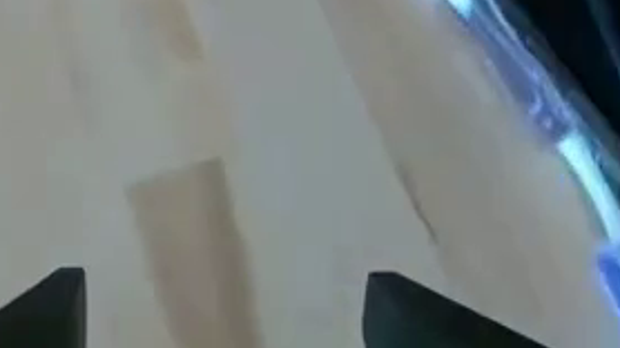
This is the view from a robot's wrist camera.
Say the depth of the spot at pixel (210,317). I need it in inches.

8.5 in

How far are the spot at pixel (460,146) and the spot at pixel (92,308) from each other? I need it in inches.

5.0 in

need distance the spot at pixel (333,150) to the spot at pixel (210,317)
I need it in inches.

2.7 in

